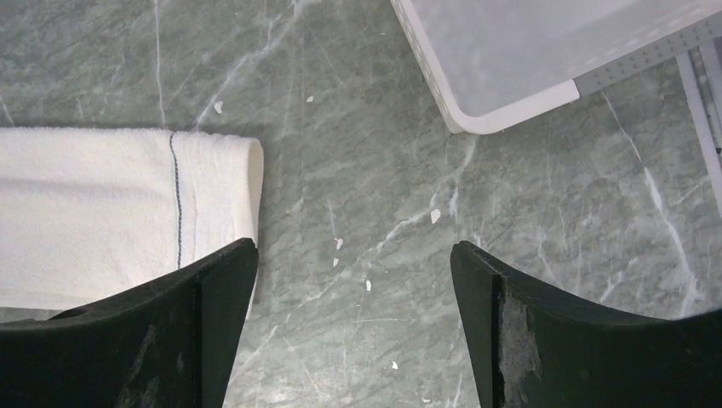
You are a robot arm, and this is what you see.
The left/right displacement of the white towel located at column 104, row 189 relative to the tool tip is 0.219 m to the left.
Along the gripper's pointing direction, the white towel located at column 104, row 189 lies ahead of the fingertips by 0.127 m.
